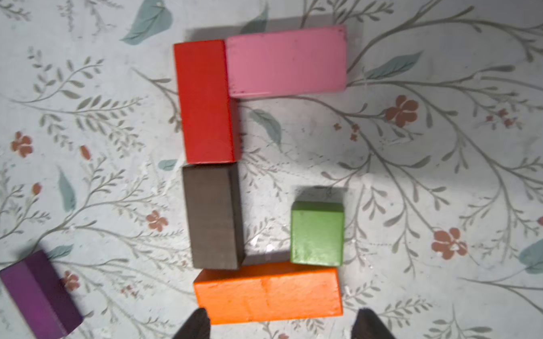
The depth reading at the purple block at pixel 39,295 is twenty centimetres.
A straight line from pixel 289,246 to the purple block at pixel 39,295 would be eighteen centimetres long.
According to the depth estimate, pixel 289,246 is seventeen centimetres from the camera.
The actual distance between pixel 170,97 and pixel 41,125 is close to ten centimetres.
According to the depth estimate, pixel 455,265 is fifteen centimetres from the camera.
